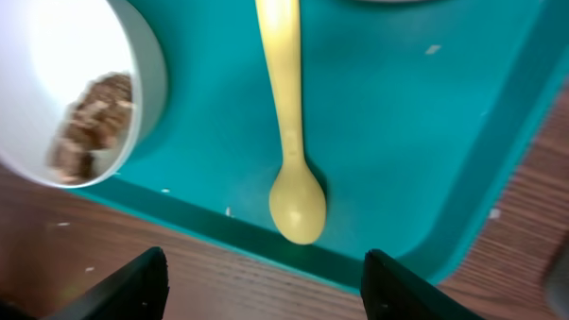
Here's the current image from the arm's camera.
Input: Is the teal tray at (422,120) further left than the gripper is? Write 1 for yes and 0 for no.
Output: 0
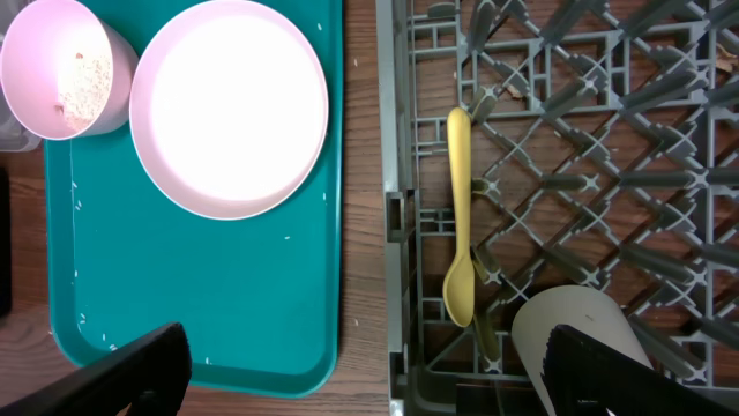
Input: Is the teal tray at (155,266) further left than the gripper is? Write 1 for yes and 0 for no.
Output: 1
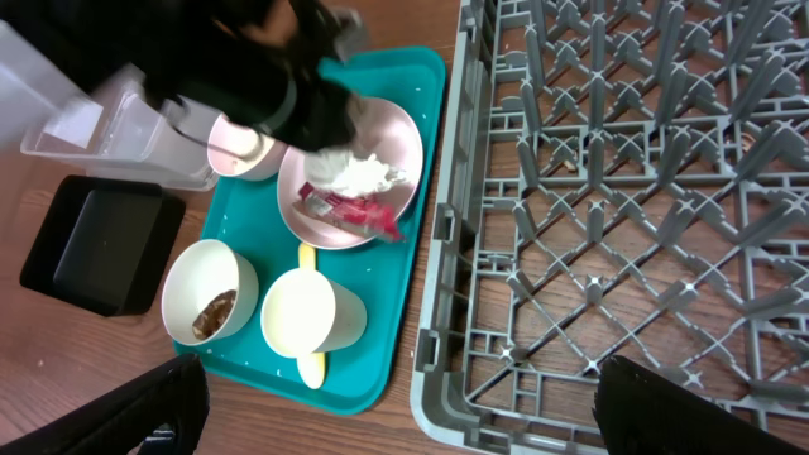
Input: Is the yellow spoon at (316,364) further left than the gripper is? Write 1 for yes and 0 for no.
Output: 1
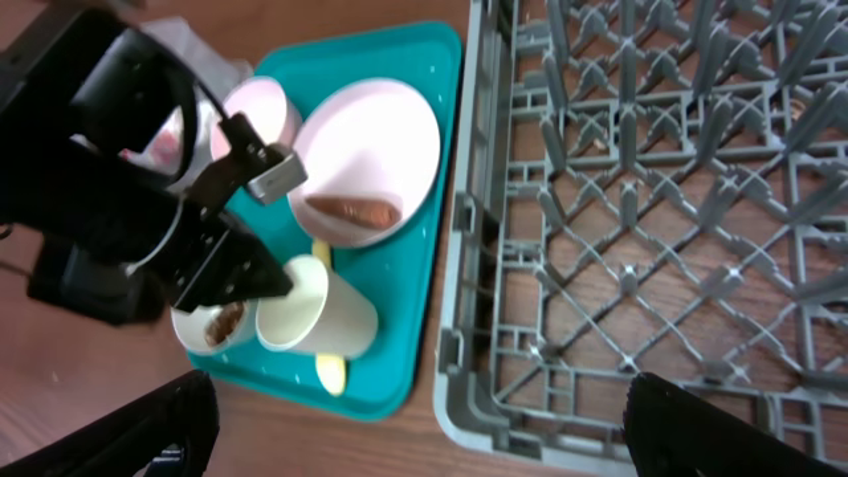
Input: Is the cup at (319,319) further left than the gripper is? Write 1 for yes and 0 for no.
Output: 1
